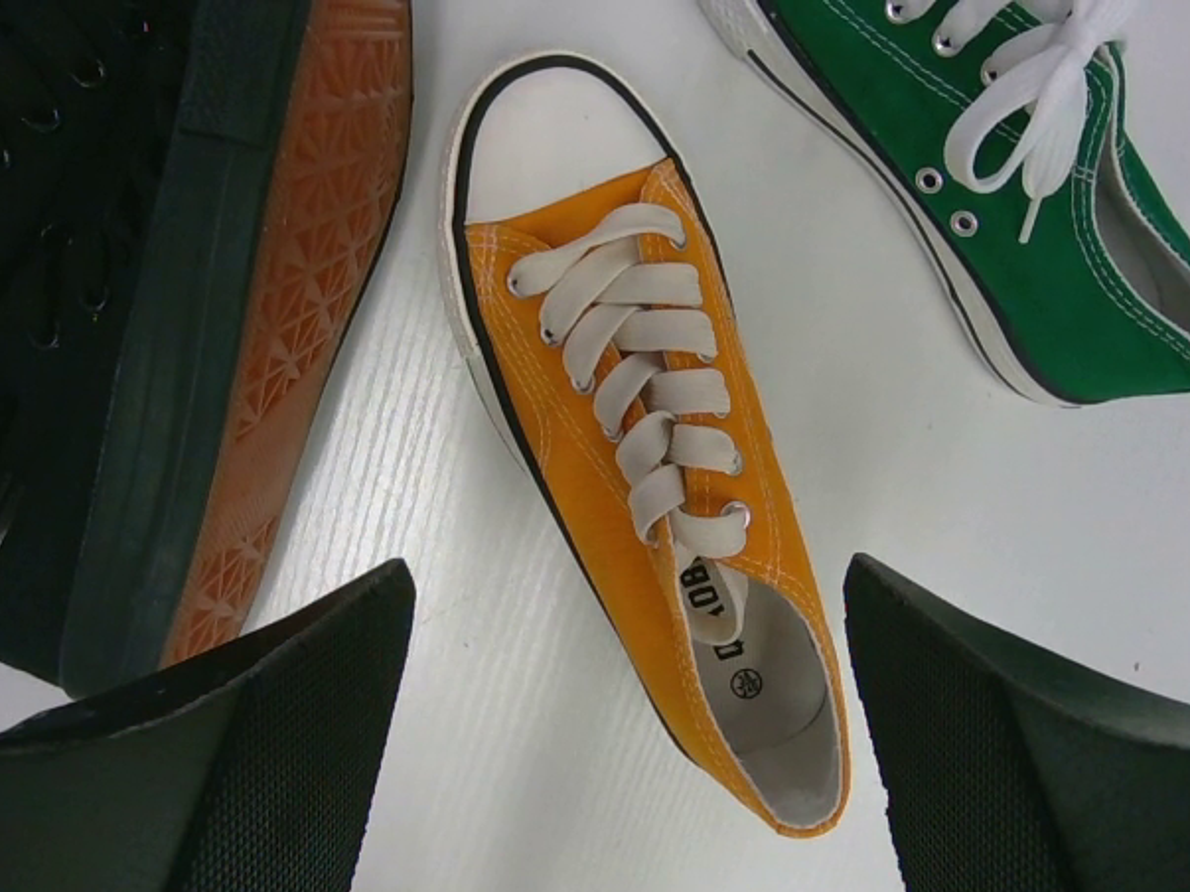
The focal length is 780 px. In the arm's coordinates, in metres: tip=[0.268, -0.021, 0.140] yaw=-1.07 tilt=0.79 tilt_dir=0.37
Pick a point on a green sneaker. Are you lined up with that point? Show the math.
Green sneaker: at (1086, 297)
Where the gripper would land if lowered straight down: (585, 510)
Offset right in the picture ≈ 0.154 m
Offset up in the picture ≈ 0.065 m
Picture right, in the arm's axes = (cos(yaw), sin(yaw)) = (cos(-1.07), sin(-1.07)) = (0.480, -0.877)
Picture up, in the arm's axes = (-sin(yaw), cos(yaw)) = (0.877, 0.480)
Move = offset right × picture right + offset up × picture up = 0.154 × (0.480, -0.877) + 0.065 × (0.877, 0.480) = (0.131, -0.104) m
Goal = tip + move = (0.268, -0.021) + (0.131, -0.104) = (0.399, -0.125) m
Length of the move = √(0.131² + (-0.104)²) = 0.167 m
Lined up (within 0.02 m)? 0.167 ≥ 0.02, so no
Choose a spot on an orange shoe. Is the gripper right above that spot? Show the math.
Orange shoe: at (587, 291)
Where the gripper would land if lowered straight down: (585, 510)
Offset right in the picture ≈ 0.001 m
Offset up in the picture ≈ 0.064 m
Picture right, in the arm's axes = (cos(yaw), sin(yaw)) = (cos(-1.07), sin(-1.07)) = (0.480, -0.877)
Picture up, in the arm's axes = (-sin(yaw), cos(yaw)) = (0.877, 0.480)
Move = offset right × picture right + offset up × picture up = 0.001 × (0.480, -0.877) + 0.064 × (0.877, 0.480) = (0.057, 0.030) m
Goal = tip + move = (0.268, -0.021) + (0.057, 0.030) = (0.325, 0.009) m
Length of the move = √(0.057² + 0.030²) = 0.064 m
Lined up (within 0.02 m)? 0.064 ≥ 0.02, so no
